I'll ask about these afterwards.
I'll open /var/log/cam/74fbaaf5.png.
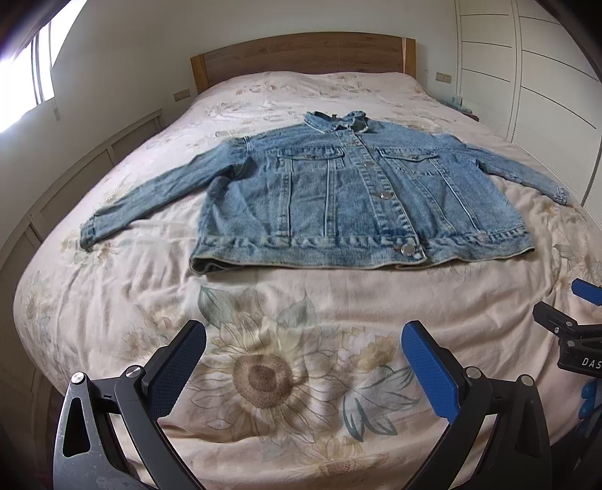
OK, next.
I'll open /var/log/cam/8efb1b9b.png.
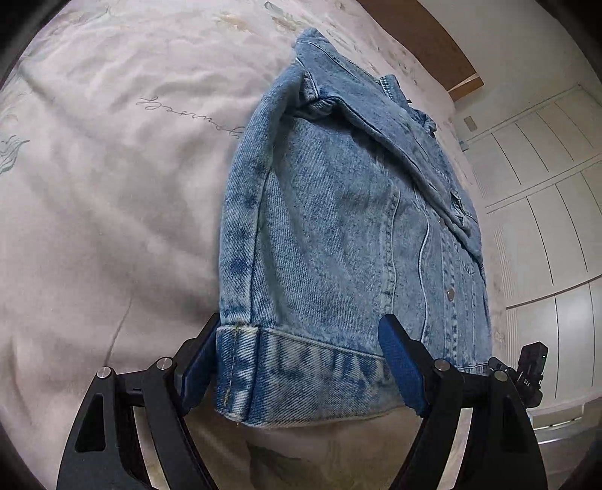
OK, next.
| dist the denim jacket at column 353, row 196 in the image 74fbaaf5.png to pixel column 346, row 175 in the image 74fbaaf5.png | 5.3 cm |
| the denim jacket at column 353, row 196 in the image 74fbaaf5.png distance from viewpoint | 28.4 cm |
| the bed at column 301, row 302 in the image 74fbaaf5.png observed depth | 19.3 cm |
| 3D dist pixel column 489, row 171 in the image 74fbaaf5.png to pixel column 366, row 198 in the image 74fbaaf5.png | 29.8 cm |
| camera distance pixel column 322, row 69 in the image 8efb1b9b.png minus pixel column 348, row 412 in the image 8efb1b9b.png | 10.2 cm |
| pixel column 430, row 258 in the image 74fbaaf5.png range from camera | 20.5 cm |
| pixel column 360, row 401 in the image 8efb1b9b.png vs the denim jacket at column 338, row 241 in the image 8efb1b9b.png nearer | pixel column 360, row 401 in the image 8efb1b9b.png |
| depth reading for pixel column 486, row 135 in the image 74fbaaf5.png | 52.3 cm |
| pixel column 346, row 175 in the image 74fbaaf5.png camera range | 31.7 cm |
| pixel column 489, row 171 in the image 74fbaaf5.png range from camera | 32.1 cm |
